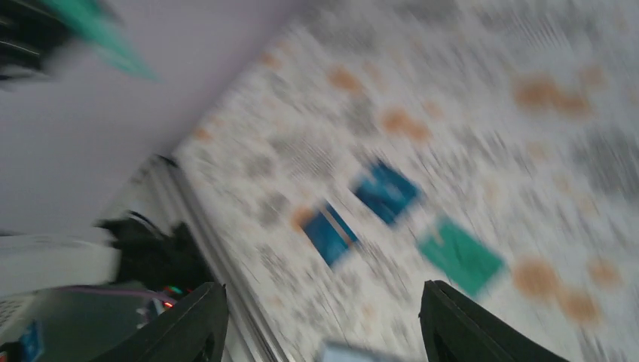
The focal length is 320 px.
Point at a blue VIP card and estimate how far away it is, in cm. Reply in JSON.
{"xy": [386, 192], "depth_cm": 42.8}
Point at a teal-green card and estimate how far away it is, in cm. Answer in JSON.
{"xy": [449, 246], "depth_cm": 36.8}
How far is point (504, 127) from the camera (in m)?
0.389
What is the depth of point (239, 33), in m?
0.649
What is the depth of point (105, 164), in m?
0.655
